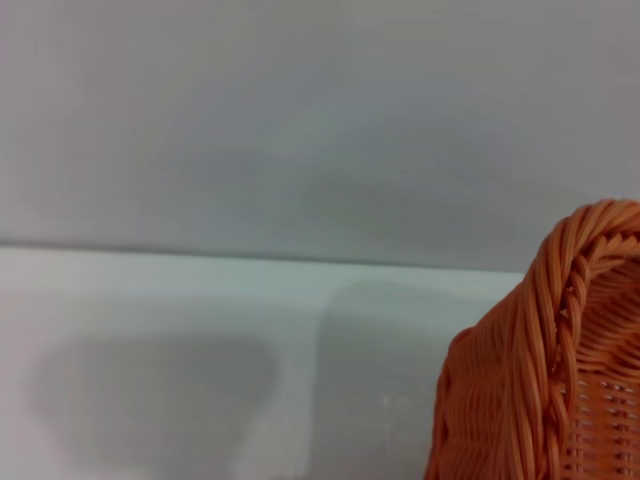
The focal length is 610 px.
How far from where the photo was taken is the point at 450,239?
34.6cm

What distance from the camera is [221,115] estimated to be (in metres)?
0.255

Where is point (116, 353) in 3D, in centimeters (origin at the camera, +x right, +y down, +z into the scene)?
(-9.5, 5.4, 29.7)

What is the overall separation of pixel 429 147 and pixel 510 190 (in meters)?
0.060

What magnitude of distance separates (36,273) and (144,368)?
79 mm

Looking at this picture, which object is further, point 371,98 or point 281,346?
point 281,346

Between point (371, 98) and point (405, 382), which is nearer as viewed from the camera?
point (371, 98)

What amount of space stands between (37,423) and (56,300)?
6.4 centimetres

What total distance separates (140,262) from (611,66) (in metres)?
0.241

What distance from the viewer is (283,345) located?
31.6 centimetres

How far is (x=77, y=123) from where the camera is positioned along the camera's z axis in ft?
0.838

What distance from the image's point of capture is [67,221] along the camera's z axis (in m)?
0.311

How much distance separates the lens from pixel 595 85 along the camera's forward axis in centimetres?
25.1

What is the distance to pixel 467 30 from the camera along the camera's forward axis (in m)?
0.221

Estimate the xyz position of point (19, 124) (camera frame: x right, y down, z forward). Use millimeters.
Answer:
(-121, -49, 254)

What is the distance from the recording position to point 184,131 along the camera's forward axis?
262 mm

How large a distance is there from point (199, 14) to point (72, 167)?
0.344ft

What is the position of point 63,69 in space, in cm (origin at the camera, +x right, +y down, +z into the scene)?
(-9.4, -6.5, 23.1)

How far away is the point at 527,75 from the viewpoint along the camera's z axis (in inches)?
9.61

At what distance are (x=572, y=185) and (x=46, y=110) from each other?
0.248 metres
